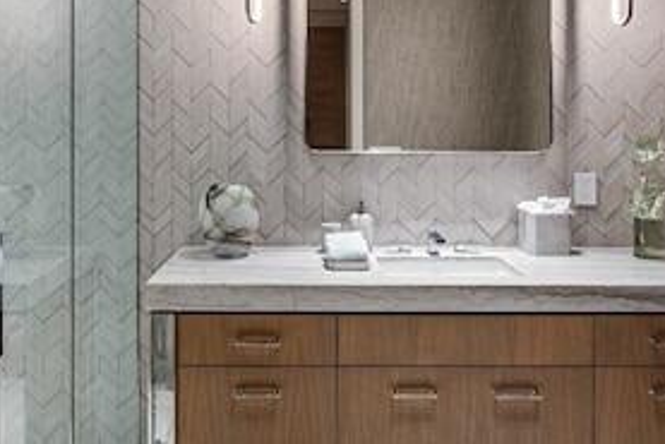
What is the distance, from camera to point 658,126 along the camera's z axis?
2972 mm

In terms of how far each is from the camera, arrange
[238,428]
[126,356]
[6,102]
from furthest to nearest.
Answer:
[126,356] > [238,428] > [6,102]

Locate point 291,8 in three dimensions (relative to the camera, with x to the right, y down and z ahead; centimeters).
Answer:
(-13, -68, 290)

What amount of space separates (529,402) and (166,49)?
1.50 m

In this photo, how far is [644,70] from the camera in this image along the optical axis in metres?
2.95

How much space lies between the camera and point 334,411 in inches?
95.4

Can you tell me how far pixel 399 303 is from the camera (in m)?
2.39

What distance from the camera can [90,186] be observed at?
230 centimetres

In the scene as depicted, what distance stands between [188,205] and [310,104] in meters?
0.50

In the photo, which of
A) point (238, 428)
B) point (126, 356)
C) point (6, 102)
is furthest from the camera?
point (126, 356)

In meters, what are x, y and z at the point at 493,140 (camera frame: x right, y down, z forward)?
(0.51, -0.26, 2.96)

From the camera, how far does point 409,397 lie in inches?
95.3

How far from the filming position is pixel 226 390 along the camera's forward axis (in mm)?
2405

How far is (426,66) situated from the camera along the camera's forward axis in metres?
2.92

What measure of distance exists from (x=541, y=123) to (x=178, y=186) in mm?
1172

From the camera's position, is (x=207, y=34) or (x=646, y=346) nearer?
(x=646, y=346)

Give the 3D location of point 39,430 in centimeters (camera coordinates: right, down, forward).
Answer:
(-59, 41, 190)

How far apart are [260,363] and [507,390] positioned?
0.63 meters

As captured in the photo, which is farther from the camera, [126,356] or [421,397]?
[126,356]

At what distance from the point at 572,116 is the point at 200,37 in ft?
3.99

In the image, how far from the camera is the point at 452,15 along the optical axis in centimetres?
290

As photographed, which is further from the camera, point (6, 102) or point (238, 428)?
point (238, 428)

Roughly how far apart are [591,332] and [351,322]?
0.61m
